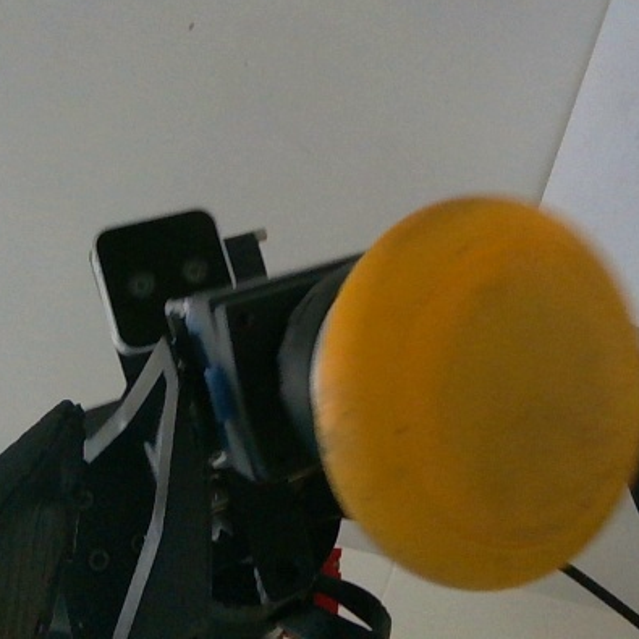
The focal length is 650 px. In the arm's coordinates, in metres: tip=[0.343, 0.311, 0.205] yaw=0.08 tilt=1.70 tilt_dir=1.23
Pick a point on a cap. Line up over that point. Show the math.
Cap: pixel (486, 387)
Going straight down, the gripper lands: right of the image
Error right in the image ≈ 0.016 m (measured parallel to the ground, though from here the point appears left of the landing spot)
Error up in the image ≈ -0.035 m
Image right, in the arm's axes = (cos(yaw), sin(yaw)) = (cos(0.08), sin(0.08)) = (0.997, 0.080)
Image up, in the arm's axes = (-sin(yaw), cos(yaw)) = (-0.080, 0.997)
Move = error right × image right + error up × image up = 0.016 × (0.997, 0.080) + (-0.035) × (-0.080, 0.997) = (0.019, -0.034) m
New position = tip + move = (0.343, 0.311) + (0.019, -0.034) = (0.362, 0.277) m
Distance to move = √(0.019² + (-0.034)²) = 0.039 m
Lined up to begin with (within 0.02 m)? 0.039 ≥ 0.02, so no
